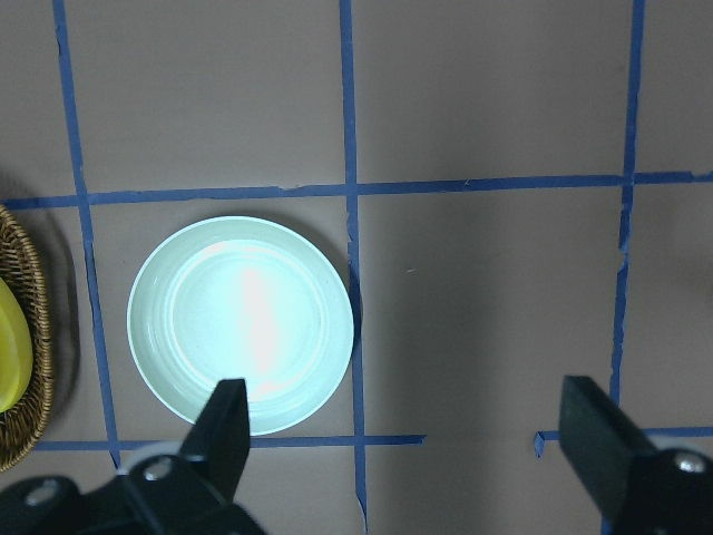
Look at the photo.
How much does the wrist need to advance for the fingertips to be even with the plate at (236, 298)?
A) 20.5 centimetres
B) 29.8 centimetres
C) 14.1 centimetres
B
Is the plate at (236, 298) located on the left relative to the gripper in this image?
A) Yes
B) No
A
